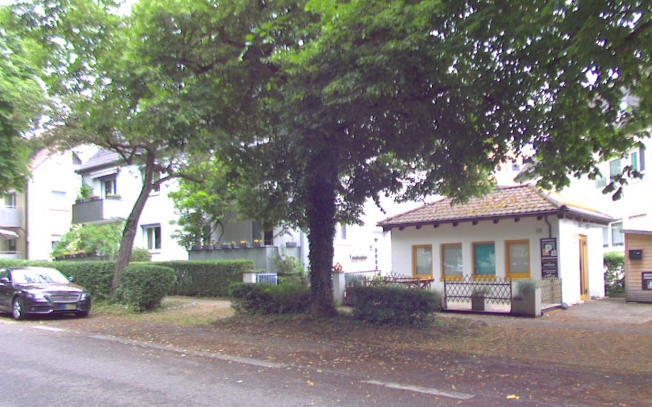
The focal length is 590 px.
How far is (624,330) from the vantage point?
11276 mm

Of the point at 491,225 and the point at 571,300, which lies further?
the point at 491,225

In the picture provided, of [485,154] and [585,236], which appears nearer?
[485,154]

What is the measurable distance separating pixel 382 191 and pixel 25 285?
10545 mm

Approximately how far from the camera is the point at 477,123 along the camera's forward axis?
545 inches

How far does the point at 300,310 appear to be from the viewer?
13534 millimetres

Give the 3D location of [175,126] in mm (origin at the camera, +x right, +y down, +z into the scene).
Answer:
(-2442, -1211, 9988)

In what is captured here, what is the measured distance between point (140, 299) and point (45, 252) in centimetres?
2672

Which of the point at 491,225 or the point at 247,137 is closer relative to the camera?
the point at 247,137

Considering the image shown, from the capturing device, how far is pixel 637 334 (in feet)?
34.4

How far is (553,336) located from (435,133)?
519cm

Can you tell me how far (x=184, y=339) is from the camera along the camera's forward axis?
11.9 meters

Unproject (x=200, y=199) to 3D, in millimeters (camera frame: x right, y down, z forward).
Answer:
(-4935, -101, 23775)

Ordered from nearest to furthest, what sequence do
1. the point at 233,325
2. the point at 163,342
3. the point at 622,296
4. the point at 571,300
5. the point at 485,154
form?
1. the point at 163,342
2. the point at 485,154
3. the point at 233,325
4. the point at 571,300
5. the point at 622,296

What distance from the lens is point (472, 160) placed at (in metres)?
13.3

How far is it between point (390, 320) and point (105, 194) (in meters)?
26.7

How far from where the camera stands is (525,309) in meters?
14.2

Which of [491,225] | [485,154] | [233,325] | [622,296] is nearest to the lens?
[485,154]

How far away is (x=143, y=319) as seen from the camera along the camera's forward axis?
16591 mm

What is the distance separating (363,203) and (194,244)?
12.8 meters

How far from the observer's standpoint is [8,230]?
41.9 metres

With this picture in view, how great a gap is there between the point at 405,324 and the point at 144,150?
34.6 ft

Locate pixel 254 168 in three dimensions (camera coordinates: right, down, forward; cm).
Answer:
(-167, -80, 1417)
